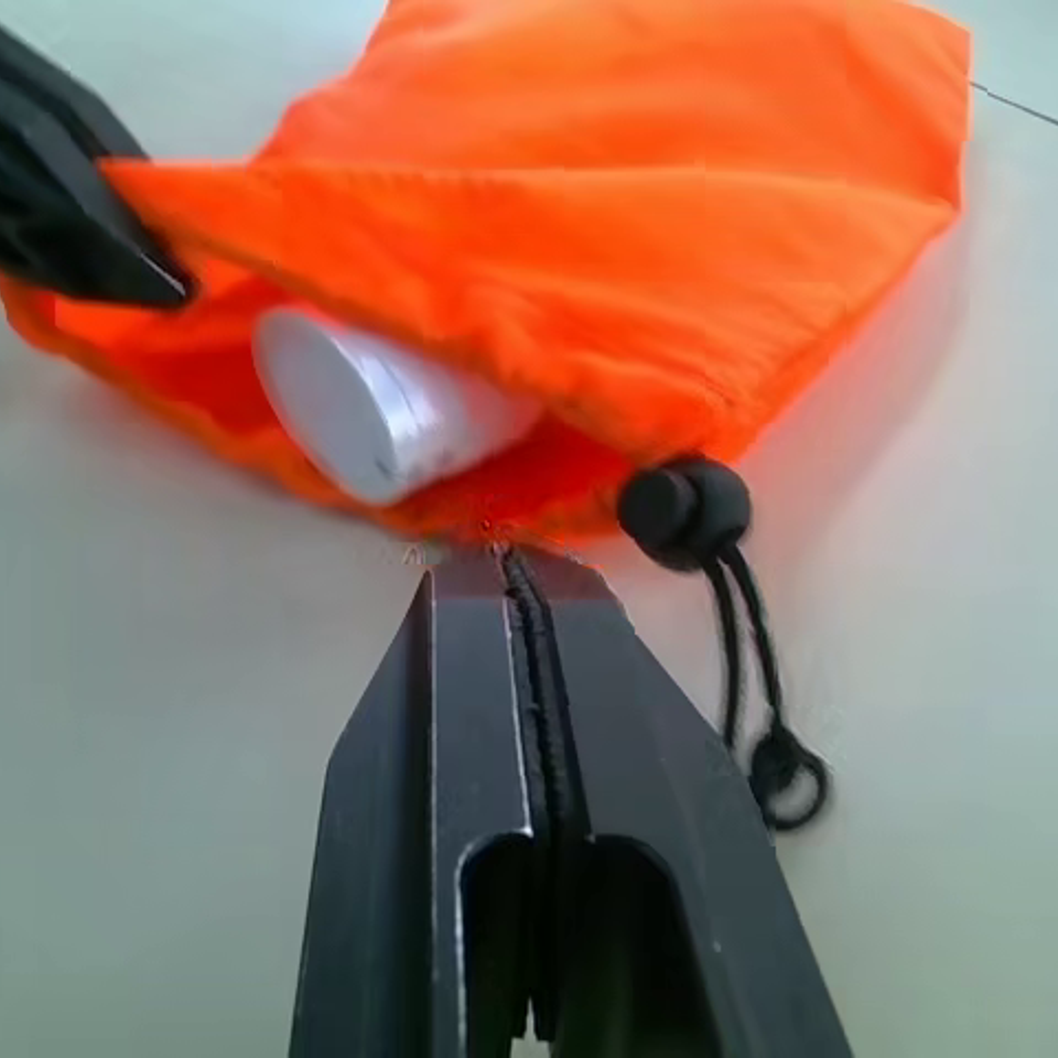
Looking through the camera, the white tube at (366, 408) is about 0.131 metres away.
